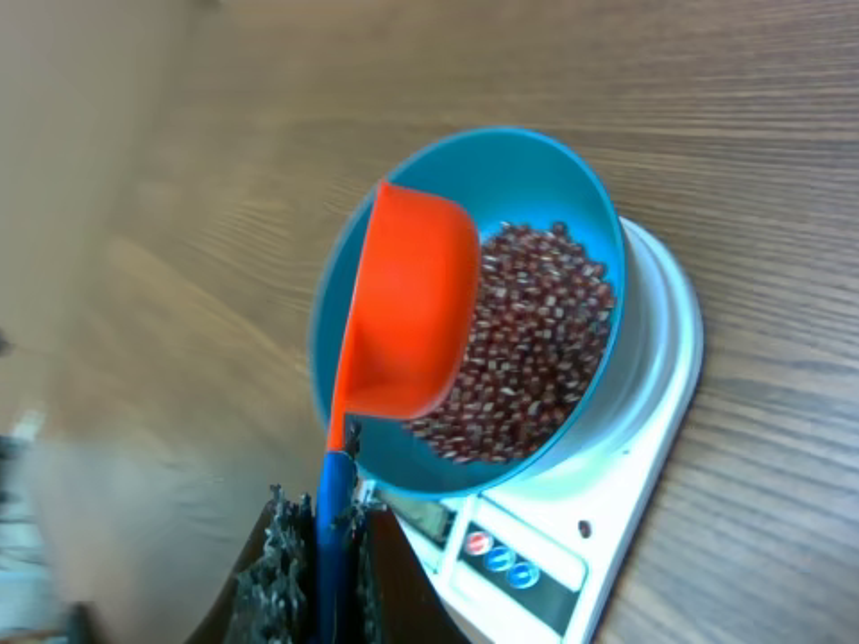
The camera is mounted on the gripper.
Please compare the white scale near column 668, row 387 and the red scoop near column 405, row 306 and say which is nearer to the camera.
red scoop

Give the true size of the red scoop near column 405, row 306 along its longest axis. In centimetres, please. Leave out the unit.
5.7

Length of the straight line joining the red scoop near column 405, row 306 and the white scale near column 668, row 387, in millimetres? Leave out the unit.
179

